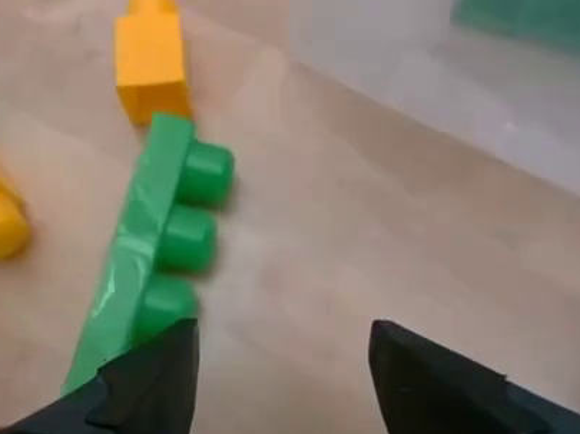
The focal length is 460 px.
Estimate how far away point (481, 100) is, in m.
0.23
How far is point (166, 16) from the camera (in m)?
0.21
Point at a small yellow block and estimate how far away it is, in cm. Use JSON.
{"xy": [152, 88], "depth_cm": 20.6}
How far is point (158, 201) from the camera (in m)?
0.19
